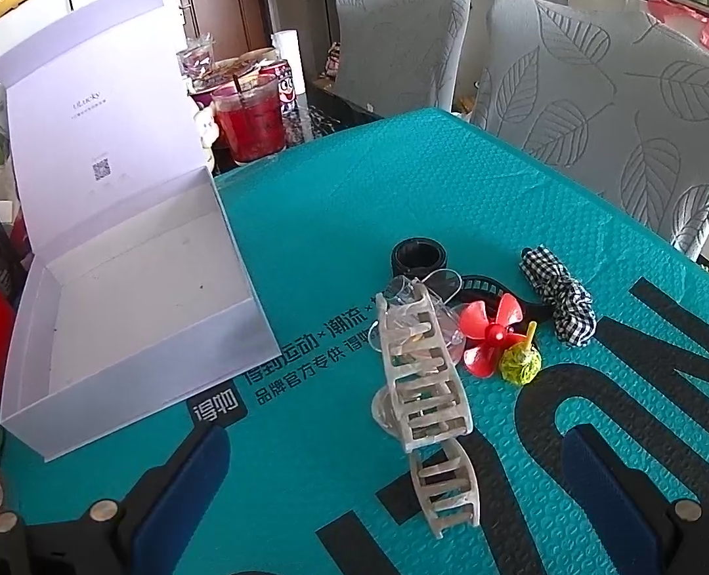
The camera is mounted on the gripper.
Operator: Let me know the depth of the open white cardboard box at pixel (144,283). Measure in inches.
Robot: The depth is 14 inches.
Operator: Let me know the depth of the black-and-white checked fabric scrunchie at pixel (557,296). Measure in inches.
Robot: Looks like 10 inches.
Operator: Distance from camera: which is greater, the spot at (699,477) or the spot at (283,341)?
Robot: The spot at (283,341) is the farther one.
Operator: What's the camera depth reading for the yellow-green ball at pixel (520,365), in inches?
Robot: I'd say 8 inches.
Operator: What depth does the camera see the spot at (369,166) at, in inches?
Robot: It's about 17 inches away.
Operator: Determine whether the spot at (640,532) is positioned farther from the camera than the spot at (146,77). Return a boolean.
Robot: False
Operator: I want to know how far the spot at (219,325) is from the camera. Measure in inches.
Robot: About 9 inches.
